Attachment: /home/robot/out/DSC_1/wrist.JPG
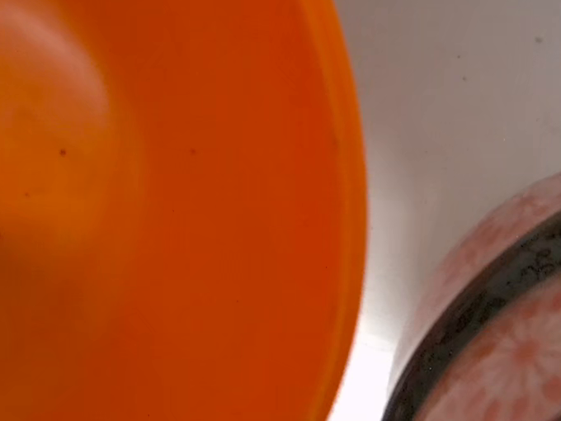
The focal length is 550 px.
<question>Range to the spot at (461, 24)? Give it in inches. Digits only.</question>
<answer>4.5</answer>
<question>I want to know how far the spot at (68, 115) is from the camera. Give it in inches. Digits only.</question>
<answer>4.2</answer>
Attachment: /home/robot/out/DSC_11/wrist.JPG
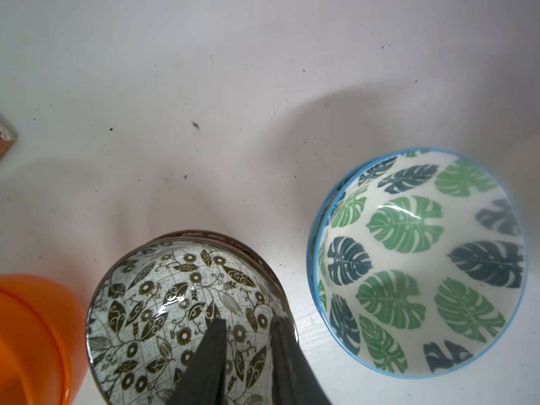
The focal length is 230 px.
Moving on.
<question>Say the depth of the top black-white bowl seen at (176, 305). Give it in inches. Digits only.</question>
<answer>6.4</answer>
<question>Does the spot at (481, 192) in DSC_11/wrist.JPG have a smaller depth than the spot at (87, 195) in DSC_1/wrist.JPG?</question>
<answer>Nope.</answer>
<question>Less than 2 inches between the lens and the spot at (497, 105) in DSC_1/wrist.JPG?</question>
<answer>Nope.</answer>
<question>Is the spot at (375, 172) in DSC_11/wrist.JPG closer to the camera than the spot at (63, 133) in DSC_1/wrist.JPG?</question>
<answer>Nope.</answer>
